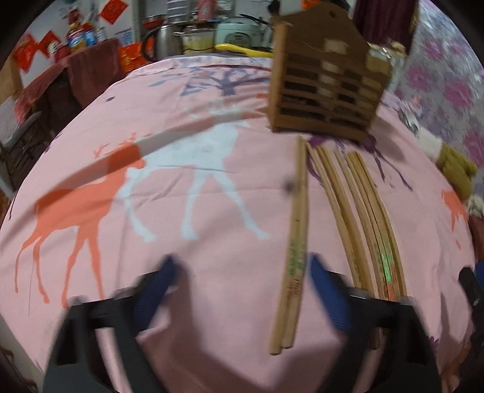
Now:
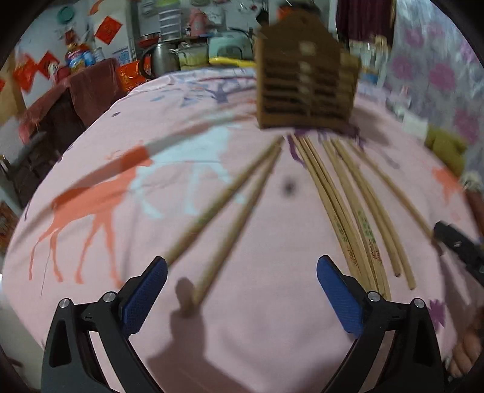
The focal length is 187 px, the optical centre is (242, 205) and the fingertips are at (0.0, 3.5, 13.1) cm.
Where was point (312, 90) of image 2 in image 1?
[334, 93]
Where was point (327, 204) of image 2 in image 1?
[342, 229]
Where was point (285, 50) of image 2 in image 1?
[309, 44]
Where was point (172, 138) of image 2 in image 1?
[170, 134]
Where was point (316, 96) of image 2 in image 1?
[337, 100]
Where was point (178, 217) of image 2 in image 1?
[173, 243]
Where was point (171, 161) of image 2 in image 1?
[168, 165]
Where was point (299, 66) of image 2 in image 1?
[321, 64]
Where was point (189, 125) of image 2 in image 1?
[190, 119]
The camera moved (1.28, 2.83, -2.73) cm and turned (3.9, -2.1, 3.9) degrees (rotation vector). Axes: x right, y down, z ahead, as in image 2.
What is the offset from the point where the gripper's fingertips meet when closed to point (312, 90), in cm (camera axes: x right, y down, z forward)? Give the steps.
Same point in image 1: (334, 93)
Lens distortion: too large to triangulate
Estimated depth ≈ 20.4 cm
Right of the camera ≈ 9.4 cm
Down from the camera ≈ -15.7 cm
From the fingertips = (right, down, depth) − fingertips = (9.4, -15.7, 20.4) − (0.0, 3.5, 13.1) = (9.4, -19.2, 7.3) cm
Would the fingertips close on that exact spot? no
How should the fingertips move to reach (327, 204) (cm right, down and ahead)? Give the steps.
Same point in image 1: (342, 229)
Lens distortion: too large to triangulate
Estimated depth ≈ 16.3 cm
Right of the camera ≈ 7.9 cm
Down from the camera ≈ -0.1 cm
From the fingertips = (right, down, depth) − fingertips = (7.9, -0.1, 16.3) − (0.0, 3.5, 13.1) = (7.9, -3.6, 3.2) cm
Would the fingertips close on that exact spot? no
